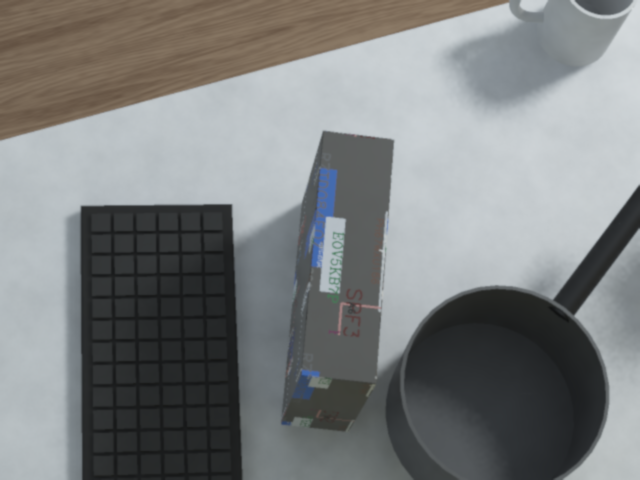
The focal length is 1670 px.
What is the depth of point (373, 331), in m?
1.260
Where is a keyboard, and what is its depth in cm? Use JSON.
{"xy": [159, 343], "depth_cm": 139.2}
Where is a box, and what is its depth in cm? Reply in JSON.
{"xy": [338, 282], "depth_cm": 127.0}
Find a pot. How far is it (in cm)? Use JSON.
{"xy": [506, 378], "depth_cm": 142.7}
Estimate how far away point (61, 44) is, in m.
2.360
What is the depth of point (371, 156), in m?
1.307
